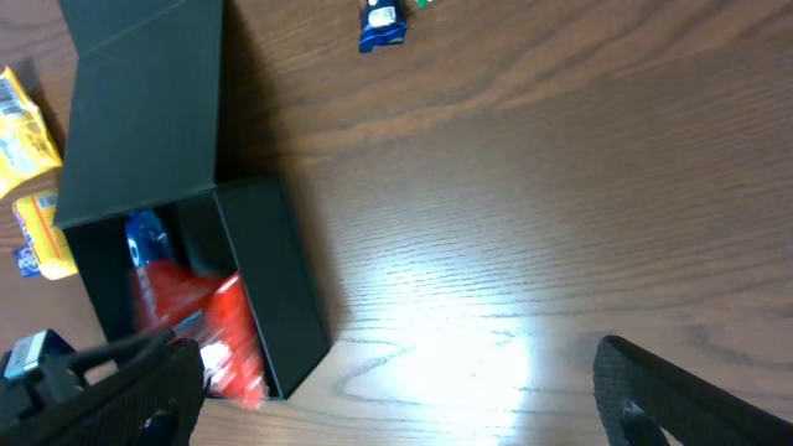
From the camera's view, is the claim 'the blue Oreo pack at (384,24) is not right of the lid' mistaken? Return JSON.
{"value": "yes"}
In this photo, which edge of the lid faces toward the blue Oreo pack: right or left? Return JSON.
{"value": "right"}
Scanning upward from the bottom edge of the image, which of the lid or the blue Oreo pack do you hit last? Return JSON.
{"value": "the blue Oreo pack"}
